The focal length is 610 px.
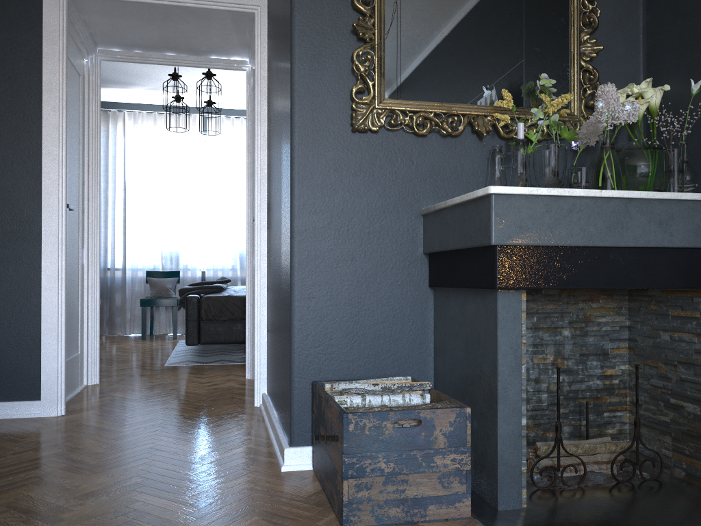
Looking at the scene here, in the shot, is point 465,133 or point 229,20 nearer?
point 465,133

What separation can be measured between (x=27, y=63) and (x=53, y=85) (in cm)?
18

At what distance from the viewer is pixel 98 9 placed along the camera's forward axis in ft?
11.3

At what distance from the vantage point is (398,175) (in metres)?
2.34

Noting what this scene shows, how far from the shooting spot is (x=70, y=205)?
335 centimetres

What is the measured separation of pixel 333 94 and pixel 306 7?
334 mm

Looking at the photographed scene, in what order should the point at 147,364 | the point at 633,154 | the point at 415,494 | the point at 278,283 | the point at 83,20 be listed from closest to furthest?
the point at 415,494
the point at 633,154
the point at 278,283
the point at 83,20
the point at 147,364

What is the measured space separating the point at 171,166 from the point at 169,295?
1.65 meters

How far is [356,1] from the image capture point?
228cm

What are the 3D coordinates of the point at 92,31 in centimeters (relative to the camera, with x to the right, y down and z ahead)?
(-160, -149, 376)

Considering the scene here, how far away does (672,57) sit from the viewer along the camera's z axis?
241 cm

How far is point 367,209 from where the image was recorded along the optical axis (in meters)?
2.31

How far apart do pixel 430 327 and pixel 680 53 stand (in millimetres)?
1452

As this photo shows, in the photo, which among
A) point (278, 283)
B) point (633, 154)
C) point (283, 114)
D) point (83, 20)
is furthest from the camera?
point (83, 20)

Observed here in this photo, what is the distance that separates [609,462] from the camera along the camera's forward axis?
83.1 inches

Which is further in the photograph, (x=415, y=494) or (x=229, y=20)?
(x=229, y=20)

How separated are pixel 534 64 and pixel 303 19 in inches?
37.1

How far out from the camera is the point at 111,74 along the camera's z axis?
6.83 metres

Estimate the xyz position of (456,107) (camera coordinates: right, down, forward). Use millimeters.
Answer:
(412, -641, 2362)

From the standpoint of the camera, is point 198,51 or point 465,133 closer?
point 465,133

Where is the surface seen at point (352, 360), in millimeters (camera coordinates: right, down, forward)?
(6, 332, 2296)

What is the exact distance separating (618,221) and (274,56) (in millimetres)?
1797

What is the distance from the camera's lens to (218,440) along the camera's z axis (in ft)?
8.65
